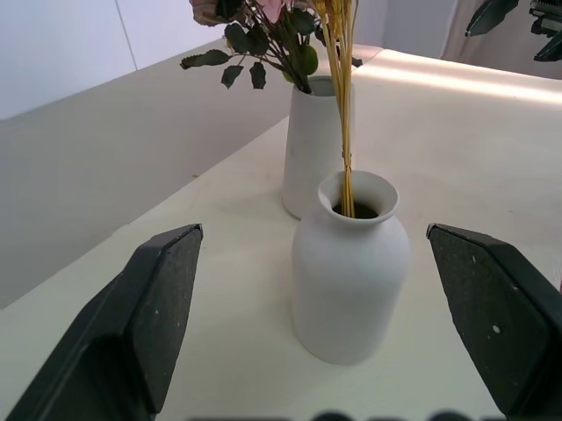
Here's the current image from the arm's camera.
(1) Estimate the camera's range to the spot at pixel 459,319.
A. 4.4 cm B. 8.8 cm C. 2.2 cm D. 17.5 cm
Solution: B
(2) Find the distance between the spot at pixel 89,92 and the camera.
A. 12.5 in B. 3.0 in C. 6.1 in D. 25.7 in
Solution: D
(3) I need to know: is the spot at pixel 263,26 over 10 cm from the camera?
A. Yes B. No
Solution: A
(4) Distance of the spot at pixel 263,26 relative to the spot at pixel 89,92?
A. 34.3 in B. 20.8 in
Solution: B
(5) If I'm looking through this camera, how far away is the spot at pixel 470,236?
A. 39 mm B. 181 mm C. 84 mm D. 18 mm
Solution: C
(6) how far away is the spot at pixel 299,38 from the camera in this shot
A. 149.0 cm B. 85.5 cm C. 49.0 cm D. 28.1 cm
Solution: D
